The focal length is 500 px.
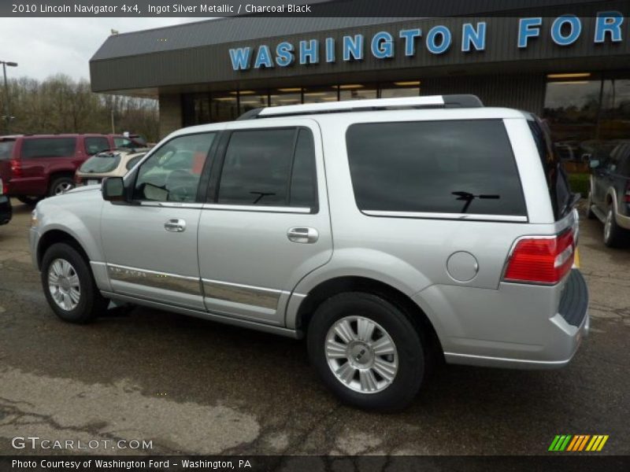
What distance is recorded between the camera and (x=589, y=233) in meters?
8.92

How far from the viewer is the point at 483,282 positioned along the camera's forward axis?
8.77 feet

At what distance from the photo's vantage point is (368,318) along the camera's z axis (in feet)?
9.90

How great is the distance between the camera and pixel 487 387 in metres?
3.50

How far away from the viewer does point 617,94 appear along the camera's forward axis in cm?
1335

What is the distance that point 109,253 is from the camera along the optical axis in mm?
4195

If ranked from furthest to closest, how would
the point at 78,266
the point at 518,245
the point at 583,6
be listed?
the point at 583,6 → the point at 78,266 → the point at 518,245

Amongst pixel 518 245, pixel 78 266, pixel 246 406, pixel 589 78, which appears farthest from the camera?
pixel 589 78

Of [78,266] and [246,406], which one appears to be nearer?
[246,406]

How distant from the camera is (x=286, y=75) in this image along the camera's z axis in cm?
1440

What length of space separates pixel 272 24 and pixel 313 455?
14.4 meters

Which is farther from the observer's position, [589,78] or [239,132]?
[589,78]

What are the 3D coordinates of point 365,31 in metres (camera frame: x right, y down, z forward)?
(1.29, -5.26, 12.95)

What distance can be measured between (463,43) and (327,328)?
1064 centimetres

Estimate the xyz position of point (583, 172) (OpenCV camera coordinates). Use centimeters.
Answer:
(735, -173, 1377)

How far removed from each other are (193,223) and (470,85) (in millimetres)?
12963

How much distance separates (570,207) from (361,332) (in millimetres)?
1499

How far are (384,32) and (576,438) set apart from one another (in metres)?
11.7

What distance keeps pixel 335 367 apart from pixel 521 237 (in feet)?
4.57

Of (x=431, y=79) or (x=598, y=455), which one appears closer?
(x=598, y=455)

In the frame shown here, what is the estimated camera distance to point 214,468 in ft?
8.68

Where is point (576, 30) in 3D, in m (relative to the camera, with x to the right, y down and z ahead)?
(5.68, -4.46, 10.91)

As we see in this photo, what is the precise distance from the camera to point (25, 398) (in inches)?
132
